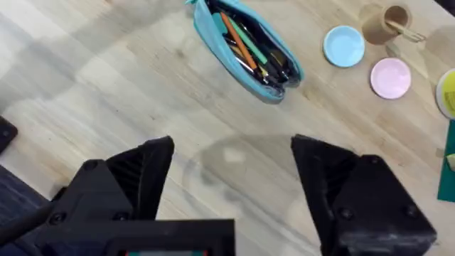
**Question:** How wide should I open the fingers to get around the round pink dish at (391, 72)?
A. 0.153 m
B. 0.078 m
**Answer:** B

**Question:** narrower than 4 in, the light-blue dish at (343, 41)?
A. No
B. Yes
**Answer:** B

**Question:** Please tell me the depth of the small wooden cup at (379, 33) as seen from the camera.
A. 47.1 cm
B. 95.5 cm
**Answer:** A

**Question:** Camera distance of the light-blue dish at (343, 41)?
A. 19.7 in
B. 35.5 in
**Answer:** A

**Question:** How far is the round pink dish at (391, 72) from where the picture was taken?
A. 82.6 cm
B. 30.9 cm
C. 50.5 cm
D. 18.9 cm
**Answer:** C

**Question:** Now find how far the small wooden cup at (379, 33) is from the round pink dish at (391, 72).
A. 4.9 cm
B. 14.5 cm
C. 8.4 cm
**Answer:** C

